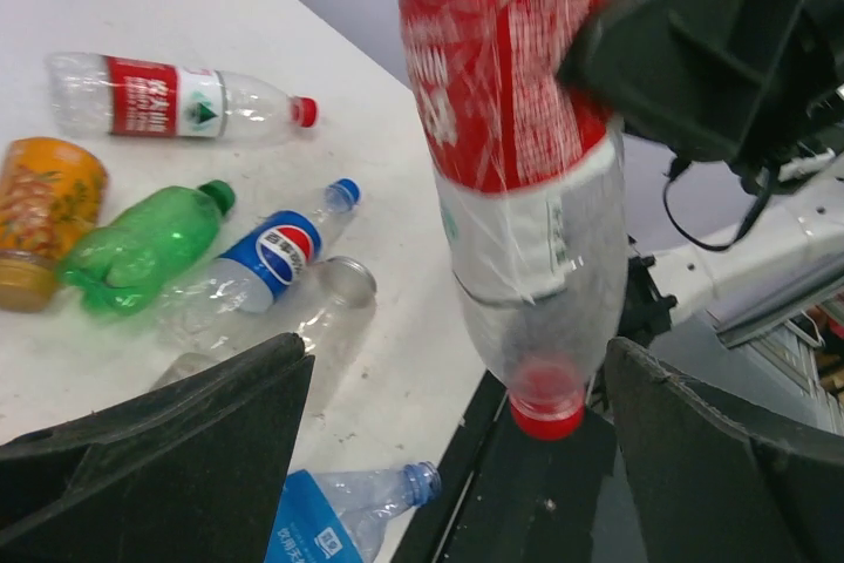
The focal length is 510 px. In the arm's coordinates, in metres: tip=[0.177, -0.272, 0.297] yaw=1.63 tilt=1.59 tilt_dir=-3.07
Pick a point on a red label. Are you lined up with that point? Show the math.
Red label: pixel (143, 81)
Going straight down, the gripper lands at: (248, 548)
Gap right in the picture ~ -0.195 m
Gap up in the picture ~ 0.322 m
Picture right, in the arm's axes = (cos(yaw), sin(yaw)) = (cos(1.63), sin(1.63)) = (-0.059, 0.998)
Picture up, in the arm's axes = (-sin(yaw), cos(yaw)) = (-0.998, -0.059)
Move = gap right * picture right + gap up * picture up = -0.195 * (-0.059, 0.998) + 0.322 * (-0.998, -0.059) = (-0.310, -0.214) m
Target = tip + move = (0.177, -0.272) + (-0.310, -0.214) = (-0.133, -0.486) m
Length of the move = sqrt((-0.310)**2 + (-0.214)**2) = 0.377 m
Lined up (within 0.02 m)? 0.377 >= 0.02, so no
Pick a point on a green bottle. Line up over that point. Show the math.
Green bottle: pixel (133, 252)
Going straight down, the gripper lands at: (248, 548)
Gap right in the picture ~ -0.133 m
Gap up in the picture ~ 0.151 m
Picture right, in the arm's axes = (cos(yaw), sin(yaw)) = (cos(1.63), sin(1.63)) = (-0.059, 0.998)
Picture up, in the arm's axes = (-sin(yaw), cos(yaw)) = (-0.998, -0.059)
Move = gap right * picture right + gap up * picture up = -0.133 * (-0.059, 0.998) + 0.151 * (-0.998, -0.059) = (-0.143, -0.142) m
Target = tip + move = (0.177, -0.272) + (-0.143, -0.142) = (0.034, -0.414) m
Length of the move = sqrt((-0.143)**2 + (-0.142)**2) = 0.202 m
Already lined up (within 0.02 m)? 0.202 >= 0.02, so no
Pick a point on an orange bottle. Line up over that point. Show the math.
Orange bottle: pixel (54, 176)
Going straight down, the gripper lands at: (248, 548)
Gap right in the picture ~ -0.199 m
Gap up in the picture ~ 0.192 m
Picture right, in the arm's axes = (cos(yaw), sin(yaw)) = (cos(1.63), sin(1.63)) = (-0.059, 0.998)
Picture up, in the arm's axes = (-sin(yaw), cos(yaw)) = (-0.998, -0.059)
Move = gap right * picture right + gap up * picture up = -0.199 * (-0.059, 0.998) + 0.192 * (-0.998, -0.059) = (-0.180, -0.210) m
Target = tip + move = (0.177, -0.272) + (-0.180, -0.210) = (-0.003, -0.482) m
Length of the move = sqrt((-0.180)**2 + (-0.210)**2) = 0.277 m
Already lined up (within 0.02 m)? 0.277 >= 0.02, so no
